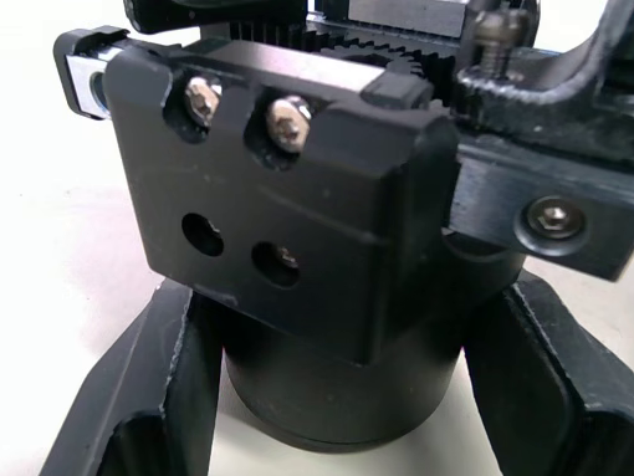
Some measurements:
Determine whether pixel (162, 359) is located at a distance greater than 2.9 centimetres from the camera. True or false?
True.
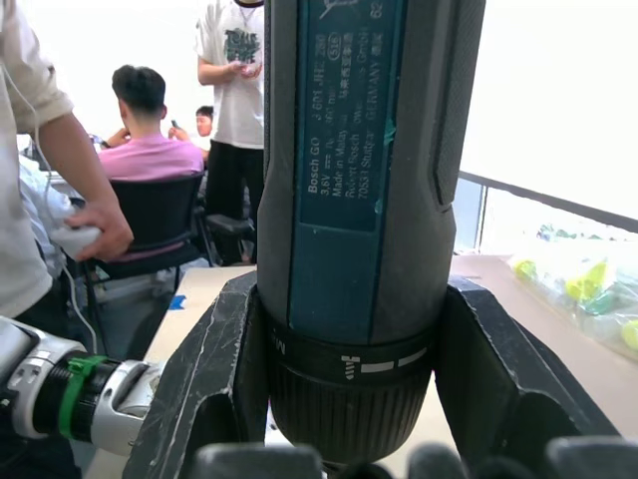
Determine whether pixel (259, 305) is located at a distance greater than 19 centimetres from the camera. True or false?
False.
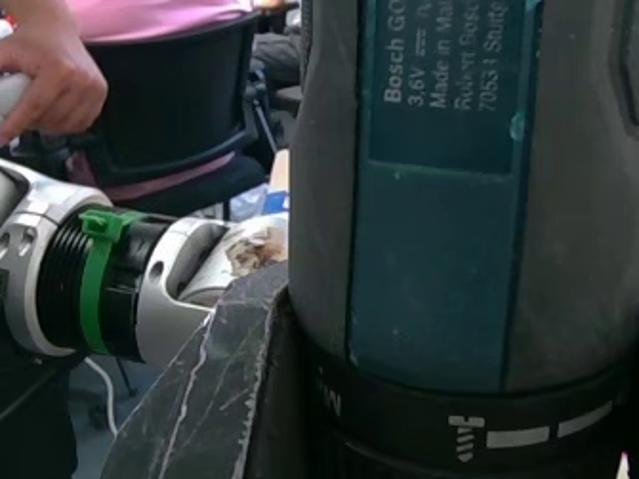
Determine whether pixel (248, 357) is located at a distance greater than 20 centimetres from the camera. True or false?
False.
